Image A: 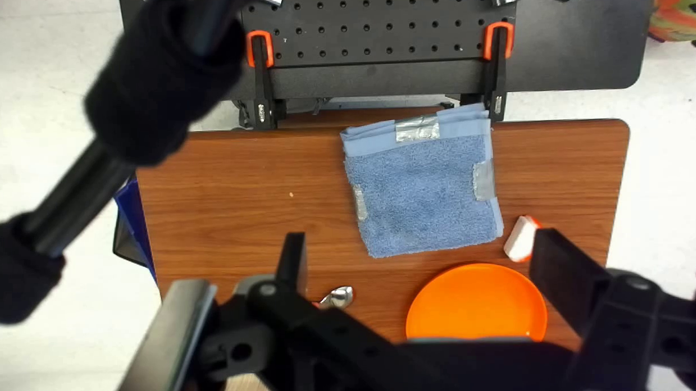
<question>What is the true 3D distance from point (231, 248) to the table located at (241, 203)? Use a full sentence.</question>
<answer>The 3D distance between point (231, 248) and the table located at (241, 203) comes to 2.6 in.</answer>
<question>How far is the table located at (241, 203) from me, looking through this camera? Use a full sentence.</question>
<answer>The depth of the table located at (241, 203) is 20.6 in.</answer>
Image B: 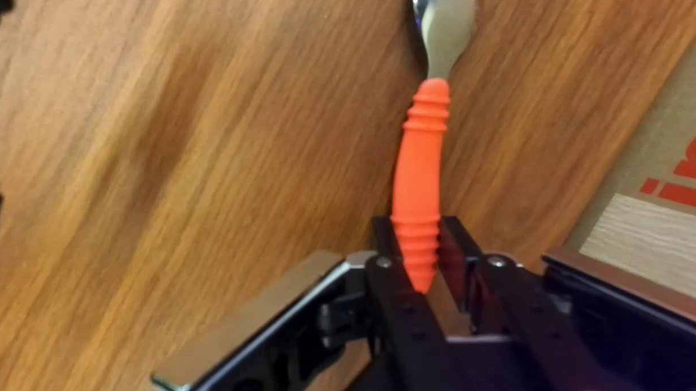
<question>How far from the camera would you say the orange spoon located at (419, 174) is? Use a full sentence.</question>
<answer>The orange spoon located at (419, 174) has a depth from the camera of 6.4 in.</answer>
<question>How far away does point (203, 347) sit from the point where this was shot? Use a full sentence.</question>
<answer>Point (203, 347) sits 3.6 in from the camera.</answer>
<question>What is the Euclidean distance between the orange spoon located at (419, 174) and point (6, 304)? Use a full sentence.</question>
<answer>Measured point to point, the orange spoon located at (419, 174) and point (6, 304) are 6.4 in apart.</answer>
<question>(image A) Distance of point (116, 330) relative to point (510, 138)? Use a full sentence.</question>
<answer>Measured in 3D, the distance from point (510, 138) to point (116, 330) is 58.9 in.</answer>
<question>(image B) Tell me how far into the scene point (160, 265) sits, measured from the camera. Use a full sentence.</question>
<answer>The range from the camera to point (160, 265) is 6.4 in.</answer>
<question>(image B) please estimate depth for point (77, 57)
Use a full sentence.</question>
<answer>From where the picture was taken, point (77, 57) is about 5.5 in away.</answer>
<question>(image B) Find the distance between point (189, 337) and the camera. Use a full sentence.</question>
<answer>The depth at point (189, 337) is 6.7 in.</answer>
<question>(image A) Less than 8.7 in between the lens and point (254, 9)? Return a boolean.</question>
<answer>false</answer>
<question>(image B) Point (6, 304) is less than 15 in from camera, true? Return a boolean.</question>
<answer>true</answer>
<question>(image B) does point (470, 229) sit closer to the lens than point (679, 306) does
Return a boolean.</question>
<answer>false</answer>
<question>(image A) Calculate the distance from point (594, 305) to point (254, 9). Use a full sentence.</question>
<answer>Between point (594, 305) and point (254, 9), the distance is 17.7 in.</answer>
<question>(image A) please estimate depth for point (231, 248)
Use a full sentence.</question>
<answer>The distance from the camera to point (231, 248) comes out to 21.4 in.</answer>
